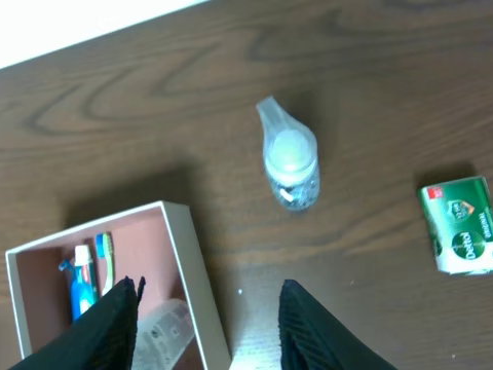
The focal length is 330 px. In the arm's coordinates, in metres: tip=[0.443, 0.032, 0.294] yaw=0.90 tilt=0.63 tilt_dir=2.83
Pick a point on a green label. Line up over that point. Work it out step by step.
Green label: at (467, 241)
Spot straight below the gripper: (272, 253)
Gap right in the image ≈ 0.185 m
Gap up in the image ≈ 0.016 m
Image right, in the arm's axes = (cos(yaw), sin(yaw)) = (cos(0.90), sin(0.90)) = (0.622, 0.783)
Image up, in the arm's axes = (-sin(yaw), cos(yaw)) = (-0.783, 0.622)
Move = gap right × image right + gap up × image up = 0.185 × (0.622, 0.783) + 0.016 × (-0.783, 0.622) = (0.103, 0.155) m
Goal = tip + move = (0.443, 0.032) + (0.103, 0.155) = (0.546, 0.187) m
Length of the move = √(0.103² + 0.155²) = 0.186 m
Lined up before moving (within 0.02 m)? 0.186 ≥ 0.02, so no
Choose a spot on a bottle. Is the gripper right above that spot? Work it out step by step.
Bottle: at (289, 139)
Spot straight below the gripper: (272, 253)
Gap right in the image ≈ 0.023 m
Gap up in the image ≈ 0.086 m
Image right, in the arm's axes = (cos(yaw), sin(yaw)) = (cos(0.90), sin(0.90)) = (0.622, 0.783)
Image up, in the arm's axes = (-sin(yaw), cos(yaw)) = (-0.783, 0.622)
Move = gap right × image right + gap up × image up = 0.023 × (0.622, 0.783) + 0.086 × (-0.783, 0.622) = (-0.053, 0.072) m
Goal = tip + move = (0.443, 0.032) + (-0.053, 0.072) = (0.390, 0.104) m
Length of the move = √((-0.053)² + 0.072²) = 0.089 m
Lined up (within 0.02 m)? 0.089 ≥ 0.02, so no
